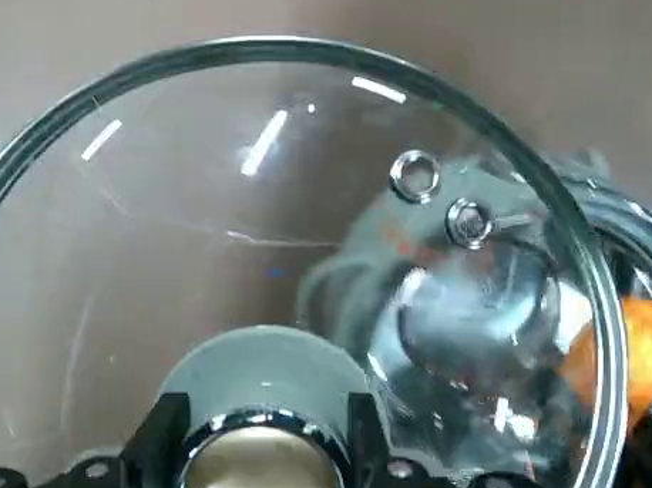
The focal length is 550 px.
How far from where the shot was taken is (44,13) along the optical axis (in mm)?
392

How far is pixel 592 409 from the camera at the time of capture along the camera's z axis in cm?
19.3

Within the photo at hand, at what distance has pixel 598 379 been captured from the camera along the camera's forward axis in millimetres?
193

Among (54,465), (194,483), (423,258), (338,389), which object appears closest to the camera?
(194,483)

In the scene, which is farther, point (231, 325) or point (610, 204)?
point (231, 325)

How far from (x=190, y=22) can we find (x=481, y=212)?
0.950 ft

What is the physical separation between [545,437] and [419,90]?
136 mm

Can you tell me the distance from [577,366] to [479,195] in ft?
0.23

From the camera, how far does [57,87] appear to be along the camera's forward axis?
40.8 centimetres

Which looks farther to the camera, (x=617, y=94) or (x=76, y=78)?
(x=617, y=94)

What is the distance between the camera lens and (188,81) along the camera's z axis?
0.22m

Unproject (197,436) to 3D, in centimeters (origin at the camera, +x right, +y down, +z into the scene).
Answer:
(-3.0, 4.4, 12.5)

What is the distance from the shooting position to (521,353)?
221mm

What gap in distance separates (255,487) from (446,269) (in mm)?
135

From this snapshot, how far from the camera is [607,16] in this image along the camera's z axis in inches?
16.86

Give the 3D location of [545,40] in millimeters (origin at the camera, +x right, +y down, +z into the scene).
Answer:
(169, -157, 430)

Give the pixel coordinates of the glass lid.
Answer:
(198,259)

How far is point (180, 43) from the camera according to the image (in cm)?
40.7
